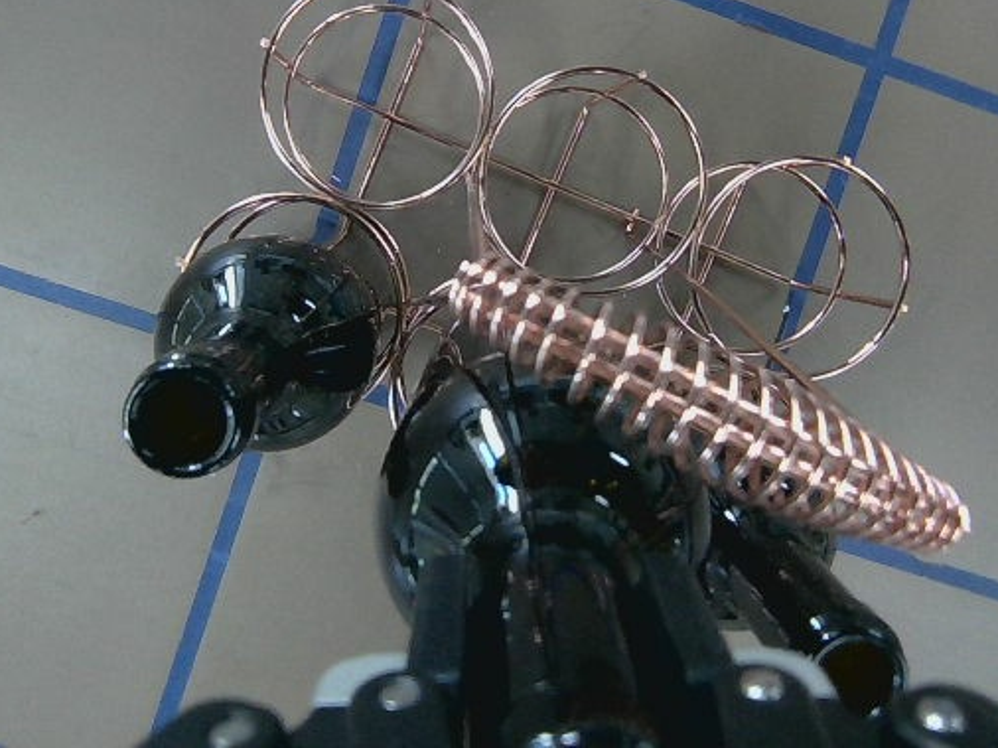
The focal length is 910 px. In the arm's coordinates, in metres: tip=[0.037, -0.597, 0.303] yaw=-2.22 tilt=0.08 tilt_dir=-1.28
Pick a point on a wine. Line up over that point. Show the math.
Wine: pixel (480, 470)
Spot straight below the gripper: (554, 611)
Error right in the image ≈ -0.012 m
Error up in the image ≈ 0.019 m
Image right, in the arm's axes = (cos(yaw), sin(yaw)) = (cos(-2.22), sin(-2.22)) = (-0.605, -0.797)
Image up, in the arm's axes = (-sin(yaw), cos(yaw)) = (0.797, -0.605)
Move = error right × image right + error up × image up = -0.012 × (-0.605, -0.797) + 0.019 × (0.797, -0.605) = (0.022, -0.002) m
Target = tip + move = (0.037, -0.597) + (0.022, -0.002) = (0.059, -0.599) m
Length of the move = √(0.022² + (-0.002)²) = 0.022 m
Lined up already (within 0.02 m)? 0.022 ≥ 0.02, so no
